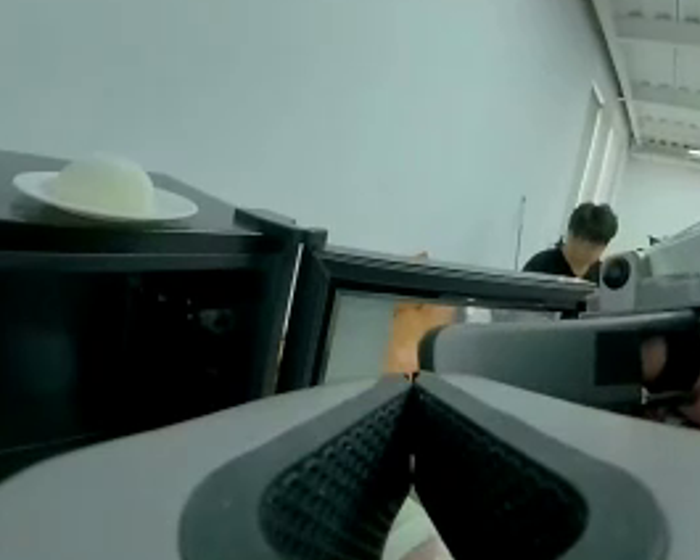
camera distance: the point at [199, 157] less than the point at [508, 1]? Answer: yes
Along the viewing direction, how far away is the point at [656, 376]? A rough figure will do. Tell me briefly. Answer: The camera is 0.13 m from the point at [656, 376].
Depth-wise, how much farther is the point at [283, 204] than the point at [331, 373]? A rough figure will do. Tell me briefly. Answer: Close to 0.63 m.
